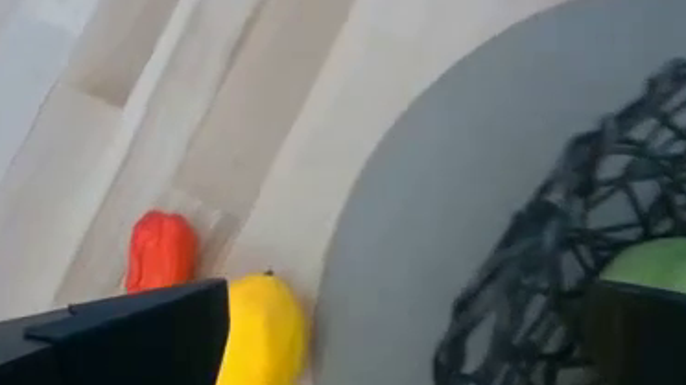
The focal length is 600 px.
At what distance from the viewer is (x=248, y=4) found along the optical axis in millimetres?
335

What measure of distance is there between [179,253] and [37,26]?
0.560 feet

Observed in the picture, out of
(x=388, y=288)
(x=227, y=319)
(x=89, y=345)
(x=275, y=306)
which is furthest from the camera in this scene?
(x=388, y=288)

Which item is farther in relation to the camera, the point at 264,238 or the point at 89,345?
the point at 264,238

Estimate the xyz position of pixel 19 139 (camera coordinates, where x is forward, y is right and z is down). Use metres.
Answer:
(0.342, -0.184, -0.030)

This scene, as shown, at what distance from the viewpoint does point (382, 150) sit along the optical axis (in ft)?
1.012

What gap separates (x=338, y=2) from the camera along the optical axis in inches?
12.85

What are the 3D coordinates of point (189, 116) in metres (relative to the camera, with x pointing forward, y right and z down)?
(0.329, -0.084, -0.041)

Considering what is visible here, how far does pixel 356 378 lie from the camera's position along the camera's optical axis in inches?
11.42

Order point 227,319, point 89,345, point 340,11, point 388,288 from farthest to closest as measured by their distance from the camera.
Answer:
point 340,11, point 388,288, point 227,319, point 89,345

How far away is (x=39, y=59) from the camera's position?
349mm

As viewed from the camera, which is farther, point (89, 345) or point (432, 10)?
point (432, 10)

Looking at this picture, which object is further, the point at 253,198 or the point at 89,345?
the point at 253,198

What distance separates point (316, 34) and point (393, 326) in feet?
0.526

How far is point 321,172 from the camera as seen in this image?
311mm

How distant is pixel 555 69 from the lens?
301 mm

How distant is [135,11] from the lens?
0.345 meters

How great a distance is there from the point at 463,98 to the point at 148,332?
0.820 ft

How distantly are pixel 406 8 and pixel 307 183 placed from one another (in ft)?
0.352

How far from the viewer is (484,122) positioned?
0.991 ft

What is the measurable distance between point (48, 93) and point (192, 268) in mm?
138

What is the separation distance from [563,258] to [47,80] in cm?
29.7

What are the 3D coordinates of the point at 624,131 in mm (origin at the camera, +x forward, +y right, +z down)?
(182, 86, -19)
